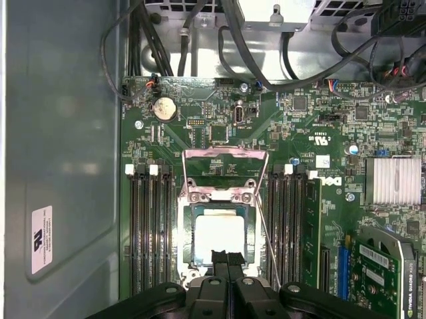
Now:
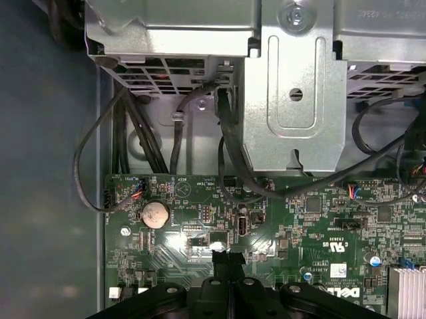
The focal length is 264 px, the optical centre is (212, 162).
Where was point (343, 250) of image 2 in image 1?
[326, 143]
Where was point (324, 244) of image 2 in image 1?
[310, 138]
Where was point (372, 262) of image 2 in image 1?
[351, 150]
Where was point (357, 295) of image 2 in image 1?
[340, 183]
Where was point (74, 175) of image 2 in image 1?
[100, 54]
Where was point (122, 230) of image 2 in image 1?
[136, 124]
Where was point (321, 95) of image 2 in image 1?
out of view
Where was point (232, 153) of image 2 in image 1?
[229, 16]
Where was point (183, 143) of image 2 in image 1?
[188, 55]
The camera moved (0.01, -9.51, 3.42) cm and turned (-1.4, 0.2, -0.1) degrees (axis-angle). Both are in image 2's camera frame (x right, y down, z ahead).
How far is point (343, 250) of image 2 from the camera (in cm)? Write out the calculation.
In image 1: (326, 143)
Lens distortion: small
With the camera's turn undone = (326, 143) rotated by (1.4, -0.2, 0.1) degrees = (325, 137)
Shift in y = 137 - 250 = -113 px
Pixels from centre = 137 - 162 = -25 px
Depth = (focal length * move down - pixels from centre * move ahead) / shift = (264 * (-9.51) - (-25) * 3.42) / (-113) = (-2510.64 - (-85.5)) / (-113) = -2425.14 / (-113) = 21.5 cm
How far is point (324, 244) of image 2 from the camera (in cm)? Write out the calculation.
In image 1: (310, 138)
Lens distortion: small
With the camera's turn undone = (310, 138) rotated by (1.4, -0.2, 0.1) degrees = (309, 132)
Shift in y = 132 - 244 = -112 px
Pixels from centre = 132 - 162 = -30 px
Depth = (focal length * move down - pixels from centre * move ahead) / shift = (264 * (-9.51) - (-30) * 3.42) / (-112) = (-2510.64 - (-102.6)) / (-112) = -2408.04 / (-112) = 21.5 cm
